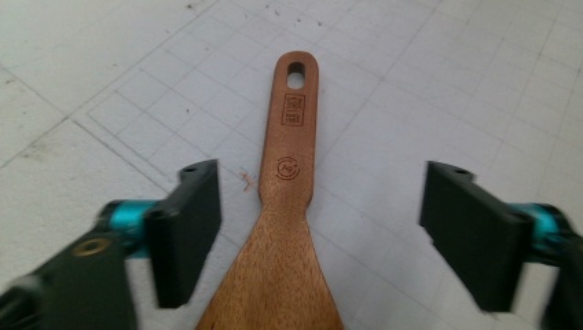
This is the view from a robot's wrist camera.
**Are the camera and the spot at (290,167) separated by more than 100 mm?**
yes

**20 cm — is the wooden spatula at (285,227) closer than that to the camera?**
yes

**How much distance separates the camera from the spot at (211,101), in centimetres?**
about 16.5 cm

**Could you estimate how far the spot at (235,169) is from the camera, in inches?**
about 5.8 in

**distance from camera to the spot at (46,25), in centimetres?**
about 19.1 cm

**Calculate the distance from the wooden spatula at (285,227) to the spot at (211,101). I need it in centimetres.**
about 8.4 cm

